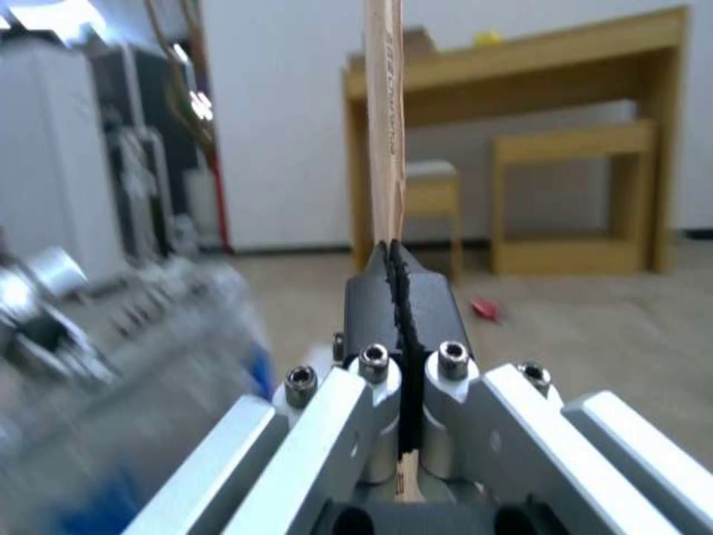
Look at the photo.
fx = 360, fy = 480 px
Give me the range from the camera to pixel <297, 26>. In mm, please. 2225 mm.
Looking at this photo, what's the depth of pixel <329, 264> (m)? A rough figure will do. 2.20 m.
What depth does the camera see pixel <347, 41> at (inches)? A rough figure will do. 85 in.
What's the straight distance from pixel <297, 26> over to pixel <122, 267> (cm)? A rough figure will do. 157 cm.
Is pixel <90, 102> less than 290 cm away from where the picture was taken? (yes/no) Yes.
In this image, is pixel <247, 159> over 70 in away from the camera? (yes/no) Yes.
